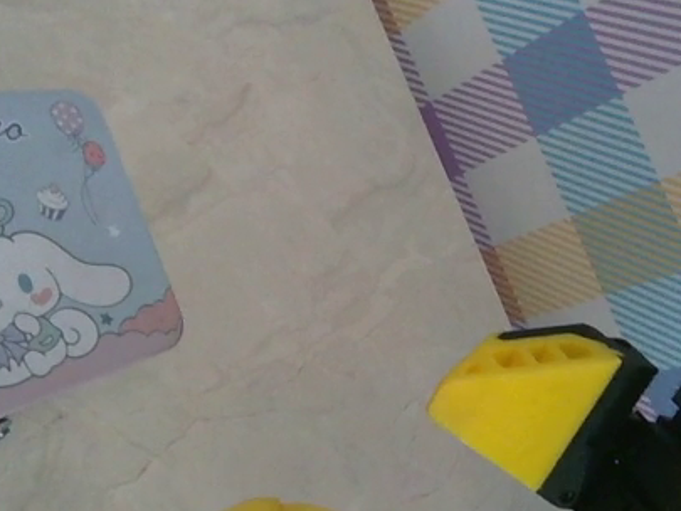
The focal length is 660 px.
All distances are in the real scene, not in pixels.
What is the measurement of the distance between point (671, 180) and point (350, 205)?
309 millimetres

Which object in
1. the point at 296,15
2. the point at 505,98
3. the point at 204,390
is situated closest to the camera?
the point at 204,390

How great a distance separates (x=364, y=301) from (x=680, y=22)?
0.378 meters

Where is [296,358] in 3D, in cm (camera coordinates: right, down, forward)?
(-3.0, 7.1, 45.2)

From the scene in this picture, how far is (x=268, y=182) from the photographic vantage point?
49.3cm

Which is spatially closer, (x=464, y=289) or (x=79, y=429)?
(x=79, y=429)

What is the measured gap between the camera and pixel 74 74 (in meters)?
0.396

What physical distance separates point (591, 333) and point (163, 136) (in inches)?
11.88

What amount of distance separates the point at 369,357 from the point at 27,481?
276 millimetres

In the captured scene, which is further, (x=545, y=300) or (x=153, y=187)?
(x=545, y=300)

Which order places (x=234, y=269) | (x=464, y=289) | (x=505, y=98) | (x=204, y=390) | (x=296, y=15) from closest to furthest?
(x=204, y=390) < (x=234, y=269) < (x=296, y=15) < (x=464, y=289) < (x=505, y=98)

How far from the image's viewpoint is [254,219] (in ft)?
1.538

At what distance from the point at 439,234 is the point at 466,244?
4.5cm

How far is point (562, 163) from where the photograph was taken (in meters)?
0.694

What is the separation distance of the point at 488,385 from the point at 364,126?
43.3cm

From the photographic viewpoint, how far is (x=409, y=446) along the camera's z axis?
1.665 ft

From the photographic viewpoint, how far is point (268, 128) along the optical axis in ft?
1.688

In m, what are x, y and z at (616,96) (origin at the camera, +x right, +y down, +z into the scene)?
(0.259, -0.149, 0.654)

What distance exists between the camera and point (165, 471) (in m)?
0.350

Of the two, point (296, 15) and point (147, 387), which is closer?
point (147, 387)

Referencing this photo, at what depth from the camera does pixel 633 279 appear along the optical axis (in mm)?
676

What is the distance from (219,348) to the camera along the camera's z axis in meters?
0.406

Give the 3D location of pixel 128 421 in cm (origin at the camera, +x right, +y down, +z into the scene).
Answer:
(-11.4, 8.9, 34.4)
